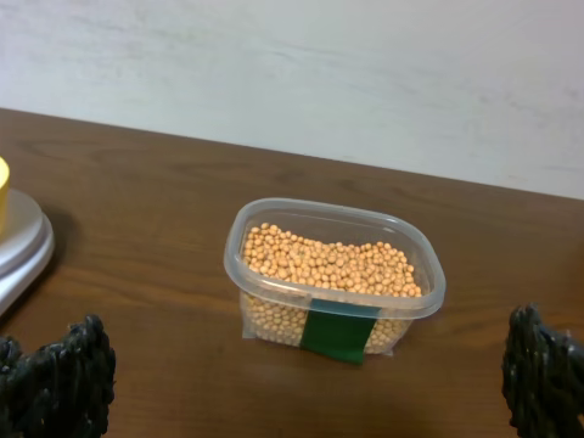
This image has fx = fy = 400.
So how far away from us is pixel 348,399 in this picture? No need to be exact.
271 mm

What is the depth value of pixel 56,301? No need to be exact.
309 mm

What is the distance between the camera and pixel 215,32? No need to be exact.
533 mm

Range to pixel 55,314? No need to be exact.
299 mm

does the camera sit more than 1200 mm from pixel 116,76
No

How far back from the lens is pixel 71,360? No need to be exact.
82 mm

